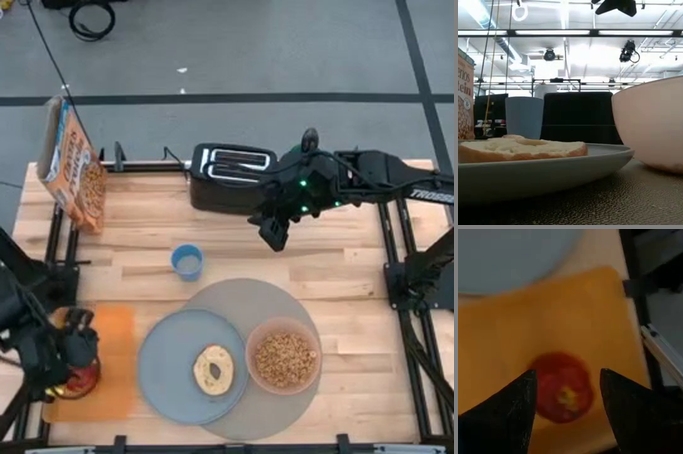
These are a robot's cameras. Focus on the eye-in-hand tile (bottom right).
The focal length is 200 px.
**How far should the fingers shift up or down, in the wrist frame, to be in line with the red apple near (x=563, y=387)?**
Offset is 5.8 cm down.

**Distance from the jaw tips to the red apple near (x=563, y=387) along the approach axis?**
8.3 cm or so.

